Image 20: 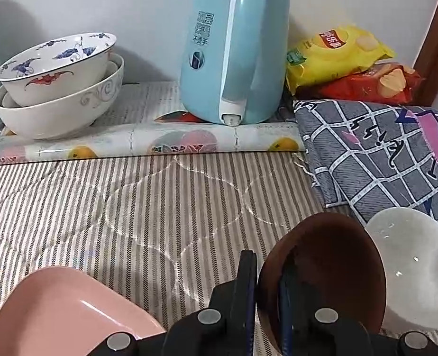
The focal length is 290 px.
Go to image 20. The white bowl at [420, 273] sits 22.8 cm from the camera.
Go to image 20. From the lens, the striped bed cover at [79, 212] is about 28.5 cm away.
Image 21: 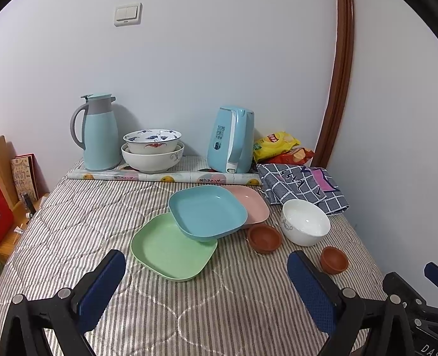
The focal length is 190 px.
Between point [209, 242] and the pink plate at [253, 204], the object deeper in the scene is the pink plate at [253, 204].
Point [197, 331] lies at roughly 21.4 cm from the camera.
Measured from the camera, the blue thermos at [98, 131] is 48.6 cm away.
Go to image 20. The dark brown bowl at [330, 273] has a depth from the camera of 12.3 cm.
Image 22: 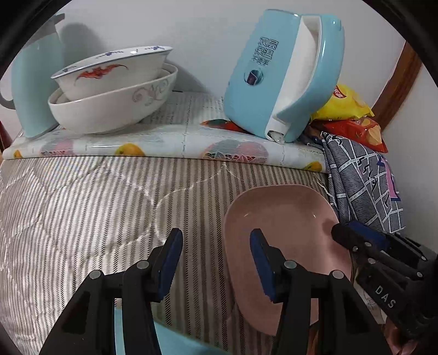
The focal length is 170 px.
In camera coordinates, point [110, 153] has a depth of 16.8 cm.
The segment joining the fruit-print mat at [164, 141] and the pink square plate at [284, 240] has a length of 16.8 cm.
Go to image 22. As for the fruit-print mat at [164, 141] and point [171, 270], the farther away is the fruit-print mat at [164, 141].
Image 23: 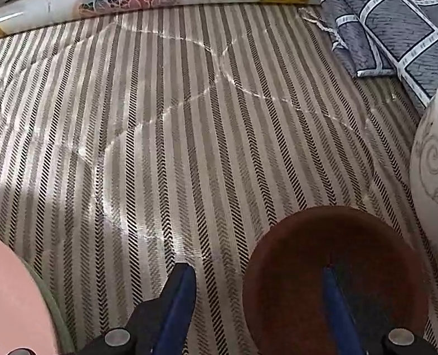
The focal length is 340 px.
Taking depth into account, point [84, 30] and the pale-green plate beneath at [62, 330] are 21.1 cm apart.
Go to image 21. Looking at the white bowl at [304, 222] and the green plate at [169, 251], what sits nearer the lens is the green plate.
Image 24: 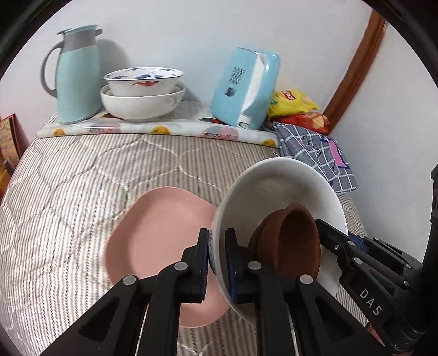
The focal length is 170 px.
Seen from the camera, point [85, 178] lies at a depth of 21.6 cm.
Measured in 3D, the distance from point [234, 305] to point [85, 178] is 27.9 cm.
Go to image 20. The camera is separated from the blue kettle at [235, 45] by 25.6 cm.
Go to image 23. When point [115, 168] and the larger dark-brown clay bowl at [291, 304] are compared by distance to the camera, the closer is the larger dark-brown clay bowl at [291, 304].
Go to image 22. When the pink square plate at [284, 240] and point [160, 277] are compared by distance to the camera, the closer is point [160, 277].
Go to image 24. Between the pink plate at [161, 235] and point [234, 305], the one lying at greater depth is the pink plate at [161, 235].
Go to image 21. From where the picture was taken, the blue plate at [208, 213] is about 39.6 cm away.
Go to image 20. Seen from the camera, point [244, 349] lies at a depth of 6.5 cm.
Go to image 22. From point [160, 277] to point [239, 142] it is 16.4 cm.
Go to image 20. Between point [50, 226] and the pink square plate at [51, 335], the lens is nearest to the pink square plate at [51, 335].
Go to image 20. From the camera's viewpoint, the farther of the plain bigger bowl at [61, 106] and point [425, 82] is point [425, 82].
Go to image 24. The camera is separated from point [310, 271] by 11.0 cm.
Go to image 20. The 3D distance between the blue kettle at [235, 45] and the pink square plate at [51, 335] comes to 30.2 cm.
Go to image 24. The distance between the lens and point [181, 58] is 34.2 cm.
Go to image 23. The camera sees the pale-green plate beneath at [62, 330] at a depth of 10.7 cm.
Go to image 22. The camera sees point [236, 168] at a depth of 20.6 cm.
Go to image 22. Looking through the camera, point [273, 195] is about 17.0 cm away.
